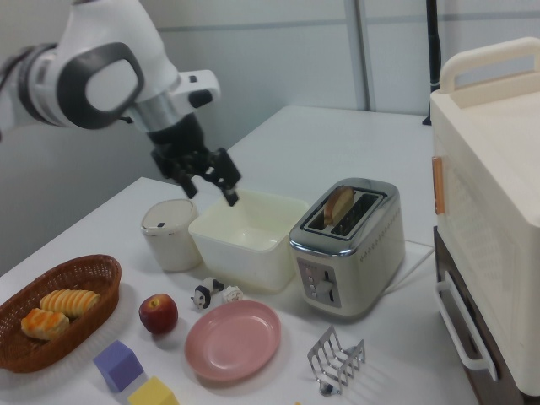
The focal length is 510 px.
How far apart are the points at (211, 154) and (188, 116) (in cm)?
6.3
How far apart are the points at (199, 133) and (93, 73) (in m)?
0.196
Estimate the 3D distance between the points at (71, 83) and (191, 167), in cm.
23.1
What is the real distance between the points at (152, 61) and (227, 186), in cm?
21.0
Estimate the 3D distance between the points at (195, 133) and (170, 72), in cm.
9.6
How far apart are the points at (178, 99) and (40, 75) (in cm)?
17.1
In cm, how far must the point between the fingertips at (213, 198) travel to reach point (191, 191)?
4.4
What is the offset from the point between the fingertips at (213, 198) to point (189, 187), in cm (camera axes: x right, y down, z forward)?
-4.1, -1.8, 1.4
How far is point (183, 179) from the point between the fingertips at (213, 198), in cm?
5.8
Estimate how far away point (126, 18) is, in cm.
61.8
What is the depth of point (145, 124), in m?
0.701
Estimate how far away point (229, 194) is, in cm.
79.1
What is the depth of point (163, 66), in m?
0.673
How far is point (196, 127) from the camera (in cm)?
74.0
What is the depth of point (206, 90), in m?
0.696
